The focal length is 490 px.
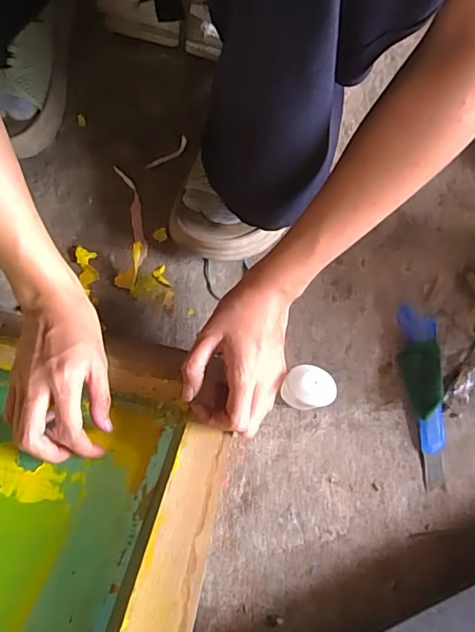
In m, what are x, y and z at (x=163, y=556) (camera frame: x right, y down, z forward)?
(-0.043, 0.141, 0.287)

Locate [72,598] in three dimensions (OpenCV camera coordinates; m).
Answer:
(-0.099, 0.170, 0.296)

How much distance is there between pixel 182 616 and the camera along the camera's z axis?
262 mm

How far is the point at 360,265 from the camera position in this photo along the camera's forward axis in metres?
0.488

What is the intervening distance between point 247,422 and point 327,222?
0.496 ft

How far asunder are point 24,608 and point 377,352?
0.342m

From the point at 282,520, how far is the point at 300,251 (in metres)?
0.243

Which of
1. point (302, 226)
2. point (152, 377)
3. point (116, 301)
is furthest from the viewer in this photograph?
point (116, 301)

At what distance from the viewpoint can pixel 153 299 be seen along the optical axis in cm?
47.9

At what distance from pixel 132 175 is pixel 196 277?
12.7cm

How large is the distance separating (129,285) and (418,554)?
35.8 centimetres

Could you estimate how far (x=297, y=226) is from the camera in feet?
1.173

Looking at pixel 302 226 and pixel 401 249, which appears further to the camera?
pixel 401 249

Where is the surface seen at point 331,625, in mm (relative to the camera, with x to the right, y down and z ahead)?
(80, 265, 422)

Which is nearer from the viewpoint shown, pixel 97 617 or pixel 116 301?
pixel 97 617

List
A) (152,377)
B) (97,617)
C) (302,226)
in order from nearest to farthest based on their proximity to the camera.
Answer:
1. (97,617)
2. (302,226)
3. (152,377)

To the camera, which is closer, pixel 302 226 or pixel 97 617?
pixel 97 617

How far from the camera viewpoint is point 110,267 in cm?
48.6

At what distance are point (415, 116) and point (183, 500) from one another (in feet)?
0.890

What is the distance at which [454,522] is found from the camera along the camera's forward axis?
1.440ft

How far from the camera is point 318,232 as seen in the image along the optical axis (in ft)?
1.116

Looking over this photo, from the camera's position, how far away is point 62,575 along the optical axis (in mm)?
306

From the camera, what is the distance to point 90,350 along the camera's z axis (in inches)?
14.78
